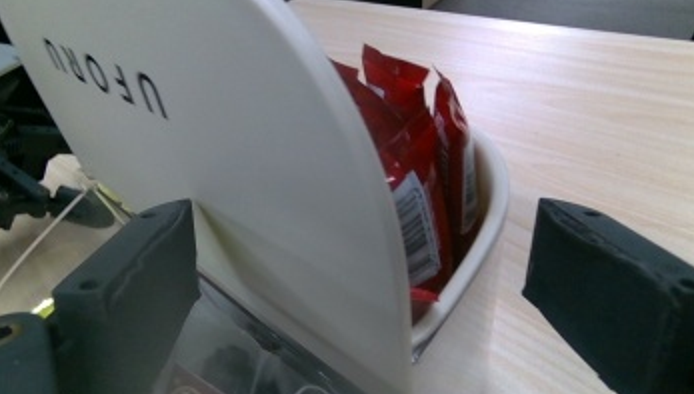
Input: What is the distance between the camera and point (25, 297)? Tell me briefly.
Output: It's 314 mm away.
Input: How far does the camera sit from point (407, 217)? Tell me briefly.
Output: Approximately 102 mm.
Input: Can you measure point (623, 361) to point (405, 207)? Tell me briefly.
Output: That's roughly 49 mm.
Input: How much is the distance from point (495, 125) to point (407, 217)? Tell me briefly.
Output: It comes to 260 mm.
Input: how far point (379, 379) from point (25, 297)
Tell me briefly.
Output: I get 338 mm.
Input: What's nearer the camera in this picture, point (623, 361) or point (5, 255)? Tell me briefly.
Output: point (623, 361)
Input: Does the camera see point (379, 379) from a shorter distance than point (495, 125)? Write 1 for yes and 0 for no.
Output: 1
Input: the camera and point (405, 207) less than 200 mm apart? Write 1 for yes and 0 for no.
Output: 1
